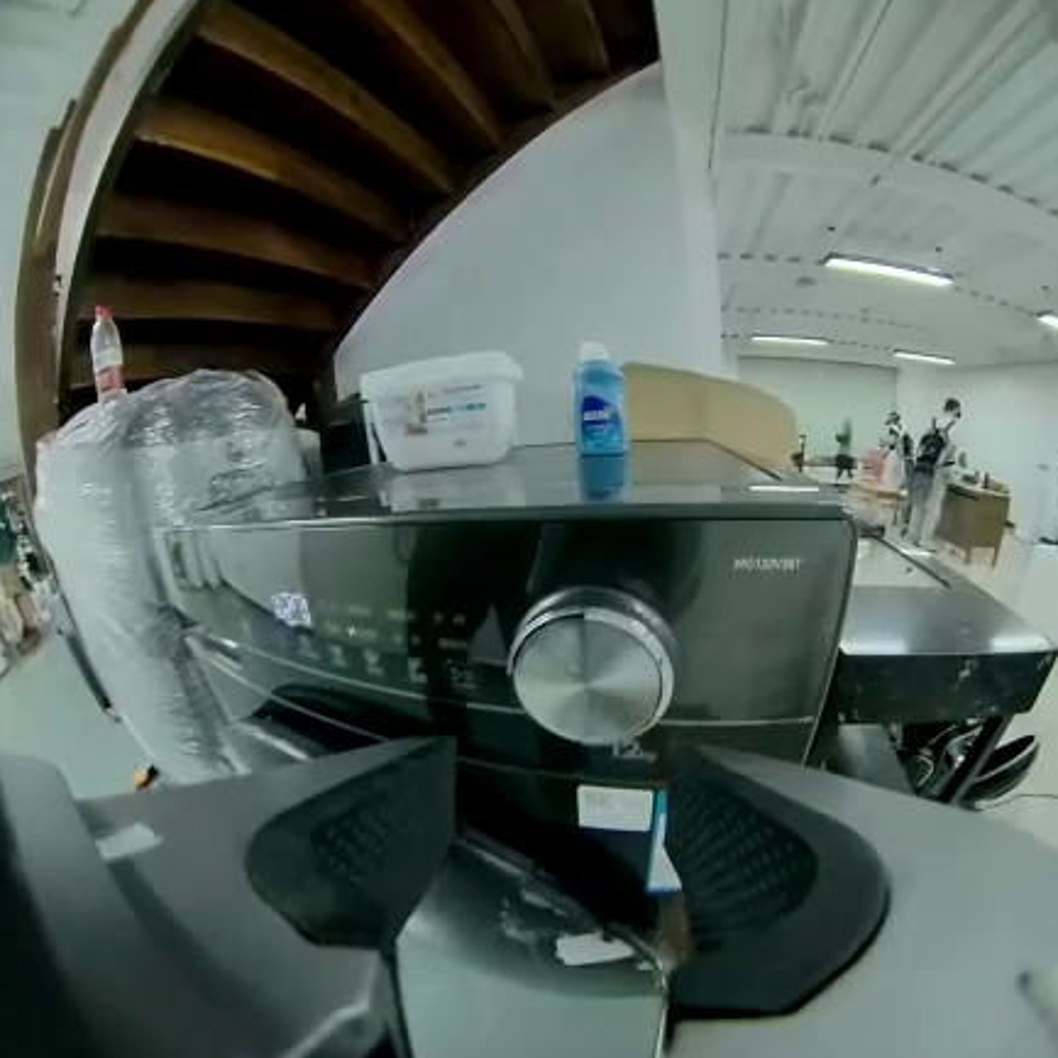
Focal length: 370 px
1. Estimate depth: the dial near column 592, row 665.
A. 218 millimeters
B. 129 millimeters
B. 129 millimeters
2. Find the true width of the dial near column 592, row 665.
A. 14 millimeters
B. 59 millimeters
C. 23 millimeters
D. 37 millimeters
B. 59 millimeters
